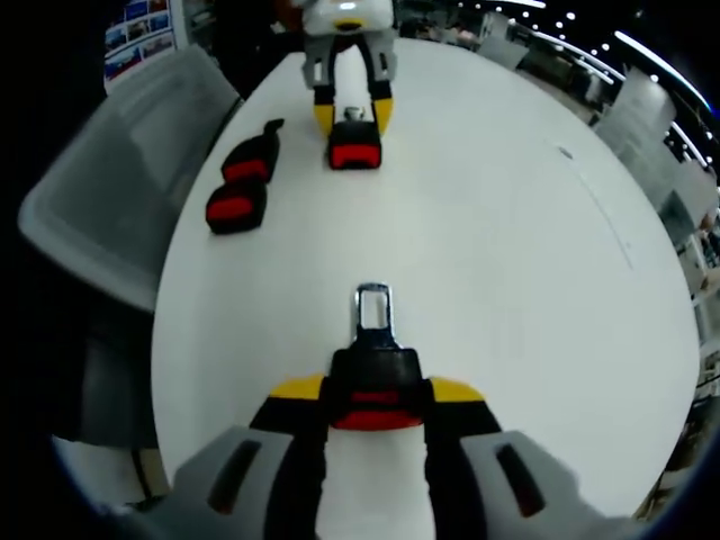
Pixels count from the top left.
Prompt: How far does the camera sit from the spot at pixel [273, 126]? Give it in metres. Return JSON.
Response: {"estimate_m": 0.261}

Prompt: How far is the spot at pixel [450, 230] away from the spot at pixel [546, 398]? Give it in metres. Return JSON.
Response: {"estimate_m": 0.160}

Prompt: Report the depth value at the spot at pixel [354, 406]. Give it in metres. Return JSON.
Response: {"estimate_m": 0.102}

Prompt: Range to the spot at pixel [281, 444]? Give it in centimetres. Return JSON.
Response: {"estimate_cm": 5.3}

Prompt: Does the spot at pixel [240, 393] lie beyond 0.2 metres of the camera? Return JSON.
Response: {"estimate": false}

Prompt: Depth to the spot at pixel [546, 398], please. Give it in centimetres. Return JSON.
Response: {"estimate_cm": 12.3}

